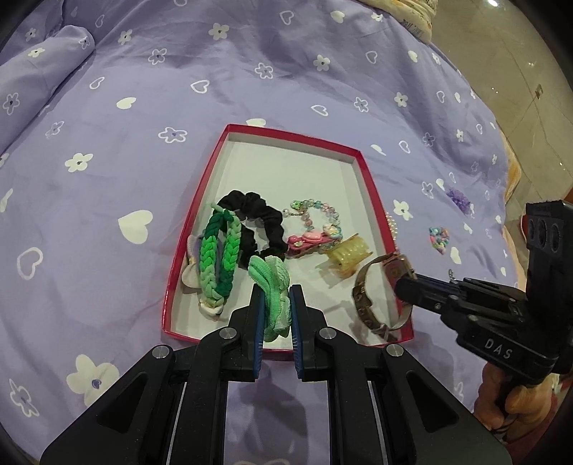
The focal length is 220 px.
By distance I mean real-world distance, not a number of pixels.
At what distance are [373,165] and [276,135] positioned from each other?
0.596 ft

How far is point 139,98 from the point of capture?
27.7cm

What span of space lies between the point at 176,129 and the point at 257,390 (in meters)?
0.326

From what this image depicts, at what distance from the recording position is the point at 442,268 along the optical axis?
0.275m

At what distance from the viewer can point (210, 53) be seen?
31.8 cm

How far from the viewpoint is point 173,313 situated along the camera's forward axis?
15.1cm

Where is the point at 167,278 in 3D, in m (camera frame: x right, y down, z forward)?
(-0.092, 0.036, 0.169)

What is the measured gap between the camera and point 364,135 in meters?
0.395

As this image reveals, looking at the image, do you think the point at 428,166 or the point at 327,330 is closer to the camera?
the point at 327,330

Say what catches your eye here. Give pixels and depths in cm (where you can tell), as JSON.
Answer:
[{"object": "pink clip", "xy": [311, 241], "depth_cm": 21.2}, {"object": "black scrunchie", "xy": [258, 213], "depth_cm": 21.9}, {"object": "mint-green hair tie", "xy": [271, 286]}, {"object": "watch", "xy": [372, 293]}, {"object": "shallow red-rimmed tray", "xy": [201, 200], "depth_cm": 21.8}, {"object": "braided green band", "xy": [214, 258]}]

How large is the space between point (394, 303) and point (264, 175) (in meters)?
0.216

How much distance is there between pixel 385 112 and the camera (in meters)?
0.454

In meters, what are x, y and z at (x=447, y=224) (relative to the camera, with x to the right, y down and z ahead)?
(0.343, -0.022, 0.346)

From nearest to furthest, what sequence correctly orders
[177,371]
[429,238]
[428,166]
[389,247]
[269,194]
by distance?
[177,371], [389,247], [269,194], [429,238], [428,166]

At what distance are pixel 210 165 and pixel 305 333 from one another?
214 millimetres

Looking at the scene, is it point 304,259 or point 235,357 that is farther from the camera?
point 304,259

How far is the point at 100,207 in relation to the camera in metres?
0.175

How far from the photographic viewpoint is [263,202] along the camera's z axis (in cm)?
22.4
